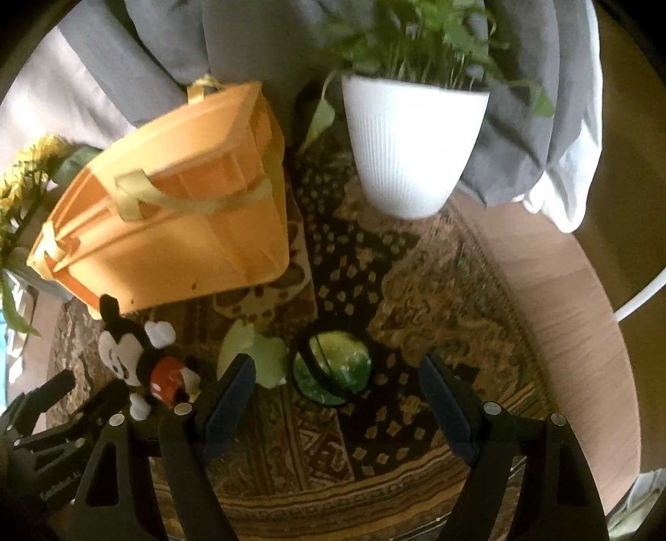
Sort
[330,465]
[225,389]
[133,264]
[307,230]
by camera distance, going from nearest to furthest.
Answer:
[225,389] < [330,465] < [133,264] < [307,230]

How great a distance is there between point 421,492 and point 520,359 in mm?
141

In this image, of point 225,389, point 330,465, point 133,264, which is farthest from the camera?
point 133,264

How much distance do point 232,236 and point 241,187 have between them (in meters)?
0.050

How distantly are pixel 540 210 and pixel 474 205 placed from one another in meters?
0.122

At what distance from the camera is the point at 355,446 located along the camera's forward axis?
16.3cm

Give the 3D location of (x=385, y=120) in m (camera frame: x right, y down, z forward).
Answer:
(0.038, -0.131, 0.169)

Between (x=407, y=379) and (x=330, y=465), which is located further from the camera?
(x=407, y=379)

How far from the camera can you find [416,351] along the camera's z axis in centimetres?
19.7

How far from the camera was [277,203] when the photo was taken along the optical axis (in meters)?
0.222

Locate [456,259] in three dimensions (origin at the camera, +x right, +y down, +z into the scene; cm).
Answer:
(12.2, -2.8, 24.0)

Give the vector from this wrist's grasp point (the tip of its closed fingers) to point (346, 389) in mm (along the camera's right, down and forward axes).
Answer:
(5, 25, 16)

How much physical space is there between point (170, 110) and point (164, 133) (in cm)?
5.2

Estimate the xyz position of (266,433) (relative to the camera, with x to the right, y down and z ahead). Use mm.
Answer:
(-55, 114, 171)

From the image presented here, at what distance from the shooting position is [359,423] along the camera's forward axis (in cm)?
17.2

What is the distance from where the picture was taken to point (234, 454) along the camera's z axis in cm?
16.1

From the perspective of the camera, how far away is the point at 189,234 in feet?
0.567

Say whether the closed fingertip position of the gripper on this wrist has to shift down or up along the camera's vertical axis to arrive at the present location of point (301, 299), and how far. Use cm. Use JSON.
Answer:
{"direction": "up", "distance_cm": 2.5}

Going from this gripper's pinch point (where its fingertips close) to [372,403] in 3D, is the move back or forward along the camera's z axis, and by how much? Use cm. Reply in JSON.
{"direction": "forward", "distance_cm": 4.9}

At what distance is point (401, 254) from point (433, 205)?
0.071m

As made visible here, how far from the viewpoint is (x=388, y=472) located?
14.9 cm

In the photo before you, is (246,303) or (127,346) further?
(246,303)

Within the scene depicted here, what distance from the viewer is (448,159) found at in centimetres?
19.4

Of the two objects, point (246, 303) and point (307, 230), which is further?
point (307, 230)

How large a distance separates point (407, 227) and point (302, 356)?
0.604 feet

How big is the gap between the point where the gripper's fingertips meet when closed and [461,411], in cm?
7.2

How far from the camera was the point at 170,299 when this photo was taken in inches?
8.88
